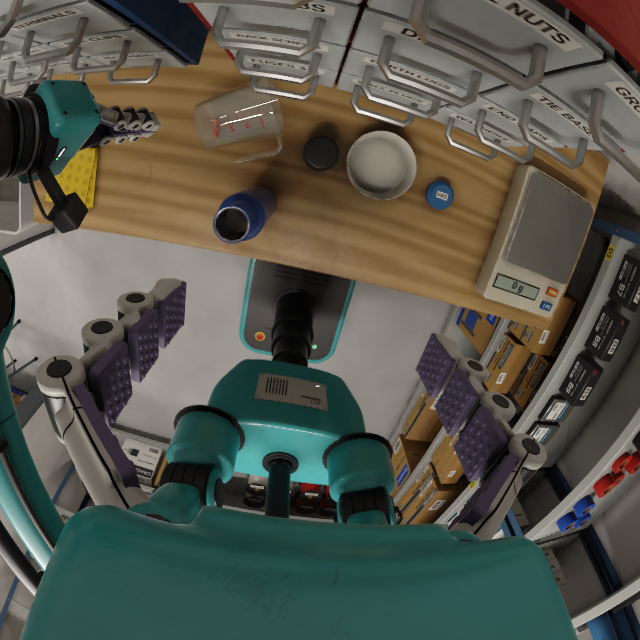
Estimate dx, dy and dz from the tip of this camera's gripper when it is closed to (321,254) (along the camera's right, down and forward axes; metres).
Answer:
(0.009, -0.146, 0.552)

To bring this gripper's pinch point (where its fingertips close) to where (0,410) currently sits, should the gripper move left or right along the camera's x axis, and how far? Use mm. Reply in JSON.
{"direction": "left", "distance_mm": 206}

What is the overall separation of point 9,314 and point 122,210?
24.26 inches

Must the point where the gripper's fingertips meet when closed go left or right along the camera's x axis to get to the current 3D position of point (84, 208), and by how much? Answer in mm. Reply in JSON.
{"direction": "left", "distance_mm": 189}

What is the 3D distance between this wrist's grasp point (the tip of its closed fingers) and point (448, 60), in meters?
0.250

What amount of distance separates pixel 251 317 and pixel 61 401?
143.3 centimetres

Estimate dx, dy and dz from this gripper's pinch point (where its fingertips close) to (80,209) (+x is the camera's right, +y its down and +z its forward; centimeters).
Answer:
(-18.9, -9.4, 5.5)

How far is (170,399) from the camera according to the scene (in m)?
1.998

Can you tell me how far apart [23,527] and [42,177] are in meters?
0.270

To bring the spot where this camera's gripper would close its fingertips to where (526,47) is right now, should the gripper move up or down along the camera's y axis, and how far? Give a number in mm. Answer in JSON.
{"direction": "up", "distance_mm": 177}

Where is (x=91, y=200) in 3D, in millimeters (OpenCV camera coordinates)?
(-539, -282, 603)

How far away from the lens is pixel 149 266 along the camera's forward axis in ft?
5.195

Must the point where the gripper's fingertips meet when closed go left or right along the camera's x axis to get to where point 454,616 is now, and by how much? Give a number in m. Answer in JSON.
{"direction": "right", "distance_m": 0.024}

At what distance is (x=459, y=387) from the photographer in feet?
0.392

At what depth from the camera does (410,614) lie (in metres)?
0.029

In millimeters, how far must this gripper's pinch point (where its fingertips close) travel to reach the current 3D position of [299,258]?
573

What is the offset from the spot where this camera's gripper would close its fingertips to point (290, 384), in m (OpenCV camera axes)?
(-0.069, 0.158, 0.658)

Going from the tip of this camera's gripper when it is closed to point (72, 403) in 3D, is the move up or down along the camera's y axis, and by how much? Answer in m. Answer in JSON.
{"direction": "down", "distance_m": 0.016}

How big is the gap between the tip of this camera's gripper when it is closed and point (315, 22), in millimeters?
236

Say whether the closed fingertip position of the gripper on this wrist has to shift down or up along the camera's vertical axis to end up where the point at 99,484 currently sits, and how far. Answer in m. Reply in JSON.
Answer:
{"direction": "down", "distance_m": 0.031}
